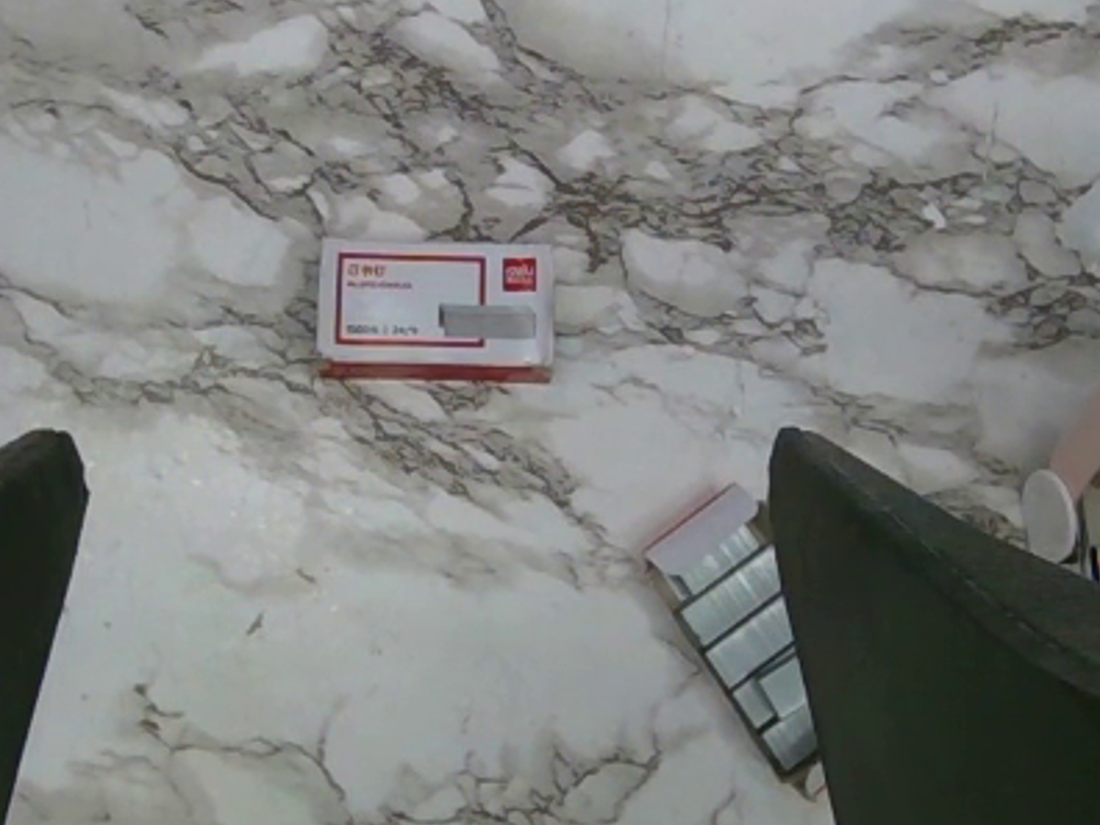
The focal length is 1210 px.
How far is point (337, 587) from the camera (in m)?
0.345
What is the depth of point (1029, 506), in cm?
35.7
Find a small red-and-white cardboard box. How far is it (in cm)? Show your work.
Position in the image: (431, 312)
Edge pixels: (320, 307), (551, 315)
Size in pixels = √((551 − 320)² + (315 − 307)²) = 231 px
Physical size ≈ 6.6 cm
Depth = focal length × physical size ÷ size in pixels = 1210 × 6.6 ÷ 231 = 34.6 cm
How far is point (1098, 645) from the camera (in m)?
0.081
